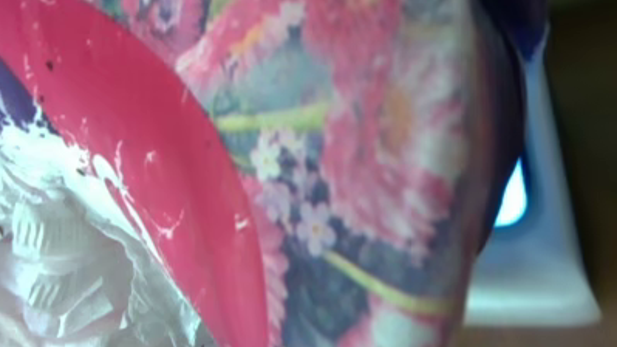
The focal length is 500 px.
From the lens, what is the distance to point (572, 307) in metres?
0.170

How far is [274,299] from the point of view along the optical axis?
61mm

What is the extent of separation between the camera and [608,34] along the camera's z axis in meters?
0.248

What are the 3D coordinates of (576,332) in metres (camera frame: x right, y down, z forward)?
(0.113, 0.067, 0.214)

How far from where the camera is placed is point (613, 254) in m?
0.216

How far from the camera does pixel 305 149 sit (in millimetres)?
60

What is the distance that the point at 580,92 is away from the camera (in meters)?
0.247

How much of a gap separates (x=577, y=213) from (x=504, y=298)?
3.09 inches

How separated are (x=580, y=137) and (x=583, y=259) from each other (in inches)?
2.32

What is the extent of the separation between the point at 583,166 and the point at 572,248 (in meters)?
0.083

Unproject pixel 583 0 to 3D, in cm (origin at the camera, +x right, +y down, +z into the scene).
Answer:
(14.1, -8.8, 25.1)

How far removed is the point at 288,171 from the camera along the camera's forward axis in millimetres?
61

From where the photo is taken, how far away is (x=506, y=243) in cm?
17.8

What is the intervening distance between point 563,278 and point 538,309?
0.015 meters

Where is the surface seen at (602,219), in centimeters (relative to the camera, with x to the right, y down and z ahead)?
(13.0, 2.0, 22.3)

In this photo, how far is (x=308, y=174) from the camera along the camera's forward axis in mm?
61
